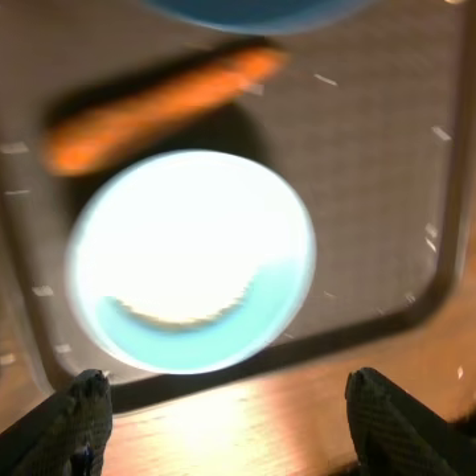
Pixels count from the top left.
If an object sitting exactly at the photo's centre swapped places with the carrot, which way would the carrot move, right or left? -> right
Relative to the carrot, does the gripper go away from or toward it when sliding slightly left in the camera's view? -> toward
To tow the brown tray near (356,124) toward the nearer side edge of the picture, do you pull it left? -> no
